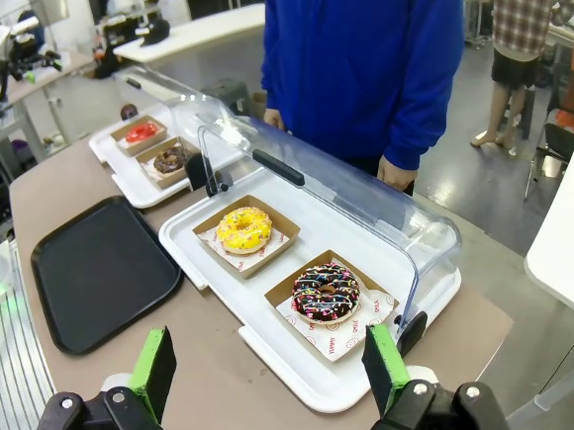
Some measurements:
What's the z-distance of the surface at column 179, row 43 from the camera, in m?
That's 1.747 m.
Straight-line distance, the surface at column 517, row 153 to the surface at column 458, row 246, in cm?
~230.3 cm
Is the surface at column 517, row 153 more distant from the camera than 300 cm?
no
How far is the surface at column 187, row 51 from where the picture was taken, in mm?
Depth: 1691 mm.
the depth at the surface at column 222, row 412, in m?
Depth: 0.401 m.
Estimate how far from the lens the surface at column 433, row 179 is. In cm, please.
It's 202.0 cm away.
